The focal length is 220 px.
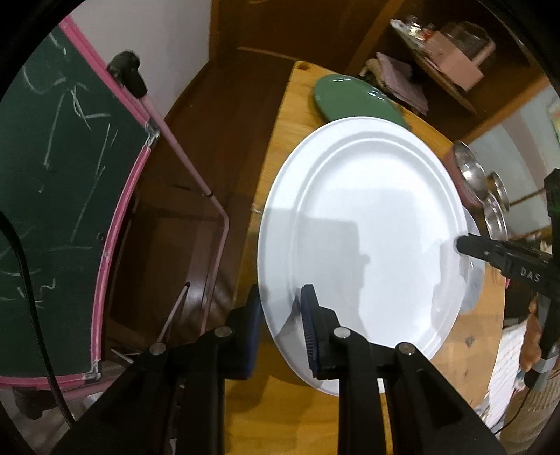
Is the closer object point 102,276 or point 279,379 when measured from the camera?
point 279,379

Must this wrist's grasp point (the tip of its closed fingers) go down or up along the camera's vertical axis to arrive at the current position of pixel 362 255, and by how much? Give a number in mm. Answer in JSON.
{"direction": "up", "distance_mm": 22}

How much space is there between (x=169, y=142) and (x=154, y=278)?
597mm

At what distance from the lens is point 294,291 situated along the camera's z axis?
0.12 m

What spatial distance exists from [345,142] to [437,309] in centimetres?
17.8

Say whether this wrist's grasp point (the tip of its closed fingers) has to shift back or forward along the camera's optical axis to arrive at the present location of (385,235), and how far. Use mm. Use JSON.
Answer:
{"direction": "forward", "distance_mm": 28}

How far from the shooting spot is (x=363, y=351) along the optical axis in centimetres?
6.4

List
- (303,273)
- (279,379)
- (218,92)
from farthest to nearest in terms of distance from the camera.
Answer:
(218,92)
(279,379)
(303,273)

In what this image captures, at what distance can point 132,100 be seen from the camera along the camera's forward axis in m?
0.25

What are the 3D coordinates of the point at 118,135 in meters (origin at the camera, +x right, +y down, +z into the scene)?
(-0.270, -0.172, 0.258)

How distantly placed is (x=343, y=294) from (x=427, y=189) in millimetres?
137

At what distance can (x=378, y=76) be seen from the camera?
724mm

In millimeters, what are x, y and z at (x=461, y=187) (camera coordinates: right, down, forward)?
(302, -83, 253)

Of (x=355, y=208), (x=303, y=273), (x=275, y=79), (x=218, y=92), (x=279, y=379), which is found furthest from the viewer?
(x=275, y=79)

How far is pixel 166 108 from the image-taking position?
2.715 ft

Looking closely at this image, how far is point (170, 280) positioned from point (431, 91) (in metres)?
1.52

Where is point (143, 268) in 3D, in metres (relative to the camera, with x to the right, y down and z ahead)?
(-0.564, 0.131, 0.766)

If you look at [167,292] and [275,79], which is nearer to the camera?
[167,292]

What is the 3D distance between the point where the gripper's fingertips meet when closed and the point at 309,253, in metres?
0.03

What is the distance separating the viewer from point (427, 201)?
6.79 inches

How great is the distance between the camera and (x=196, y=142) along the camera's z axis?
937 millimetres

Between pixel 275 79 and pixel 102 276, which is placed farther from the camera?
pixel 275 79

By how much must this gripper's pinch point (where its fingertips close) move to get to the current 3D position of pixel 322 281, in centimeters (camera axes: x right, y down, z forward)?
(2.8, -0.6, 0.5)

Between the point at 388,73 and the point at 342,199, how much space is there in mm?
1027

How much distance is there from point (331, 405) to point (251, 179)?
0.91m

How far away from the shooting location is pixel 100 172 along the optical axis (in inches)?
9.60

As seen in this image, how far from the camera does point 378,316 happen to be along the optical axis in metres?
0.15
